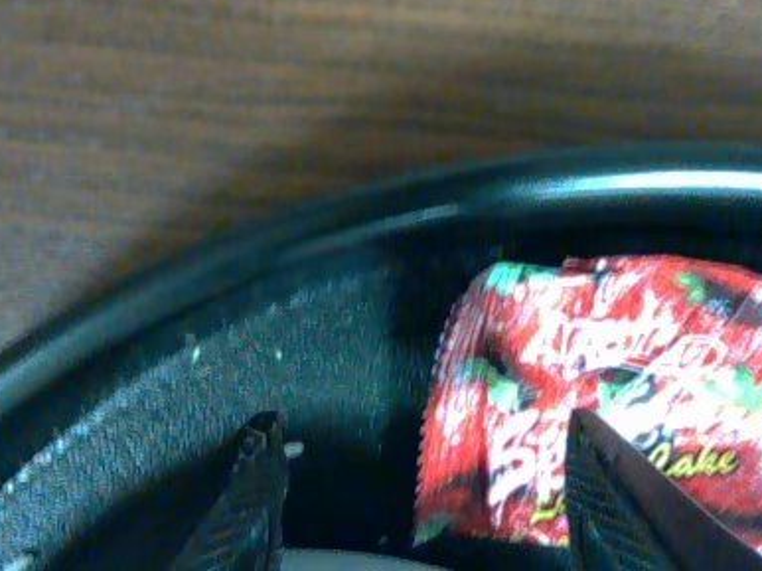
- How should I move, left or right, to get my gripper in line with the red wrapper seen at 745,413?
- right
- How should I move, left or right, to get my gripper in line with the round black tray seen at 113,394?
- left
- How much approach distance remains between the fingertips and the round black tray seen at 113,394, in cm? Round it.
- approximately 2 cm
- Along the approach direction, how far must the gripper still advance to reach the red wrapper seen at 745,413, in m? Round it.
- approximately 0.01 m
